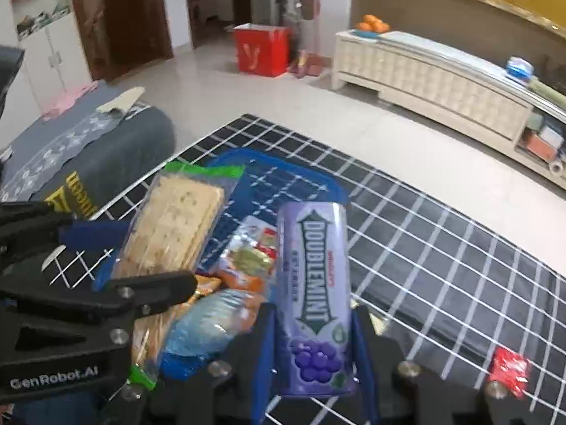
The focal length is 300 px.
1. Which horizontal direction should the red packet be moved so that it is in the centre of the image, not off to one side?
left
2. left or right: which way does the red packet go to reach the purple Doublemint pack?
left
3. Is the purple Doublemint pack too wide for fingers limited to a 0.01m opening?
yes
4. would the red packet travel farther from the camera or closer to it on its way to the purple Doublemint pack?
closer
